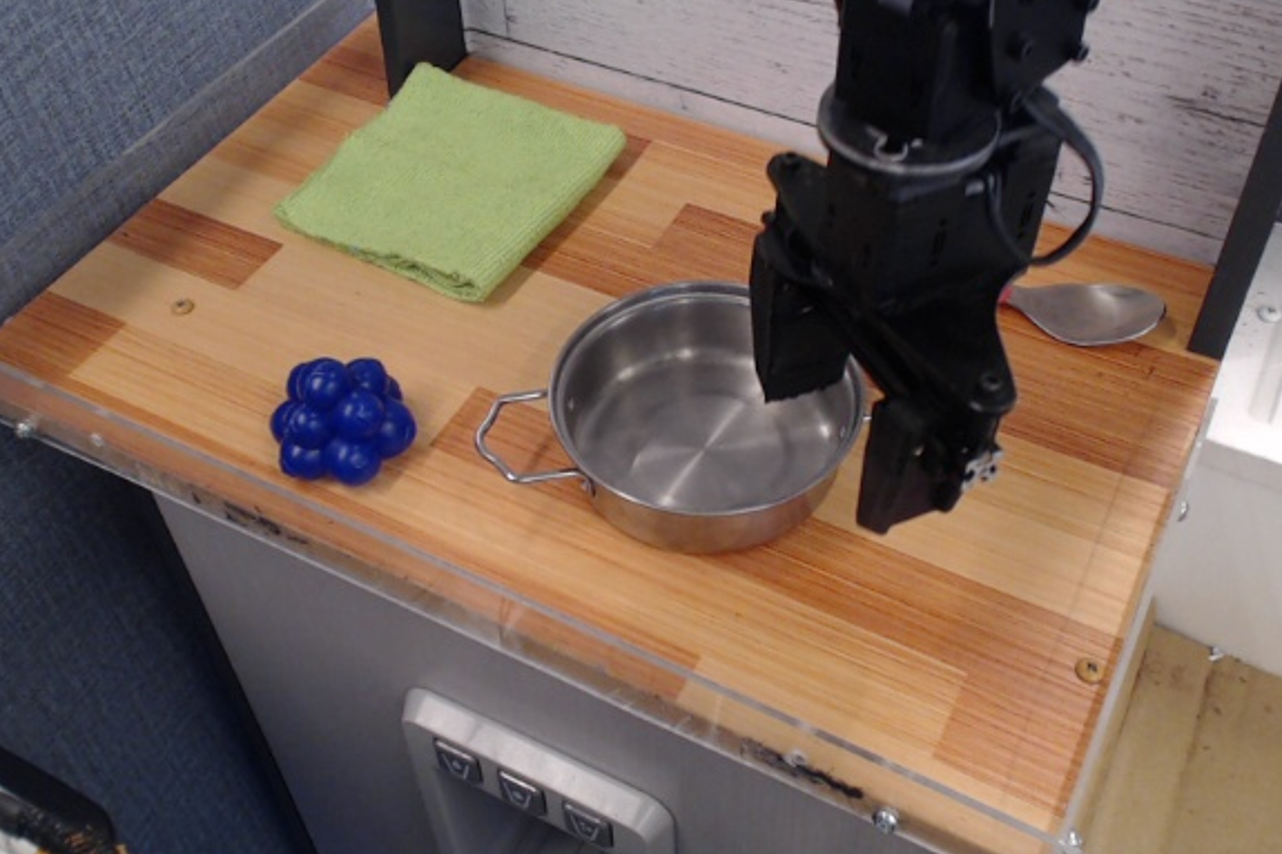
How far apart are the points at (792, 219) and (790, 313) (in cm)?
2.7
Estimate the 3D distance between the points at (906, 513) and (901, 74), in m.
0.125
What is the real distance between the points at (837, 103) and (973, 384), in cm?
7.0
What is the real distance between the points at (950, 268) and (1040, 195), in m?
0.027
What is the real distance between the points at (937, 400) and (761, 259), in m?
0.072
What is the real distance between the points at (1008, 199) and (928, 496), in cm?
8.4
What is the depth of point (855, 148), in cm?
29.1
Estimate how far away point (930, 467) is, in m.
0.327
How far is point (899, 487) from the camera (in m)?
0.330
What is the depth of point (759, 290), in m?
0.374
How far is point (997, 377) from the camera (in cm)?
30.4
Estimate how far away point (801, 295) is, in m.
0.369
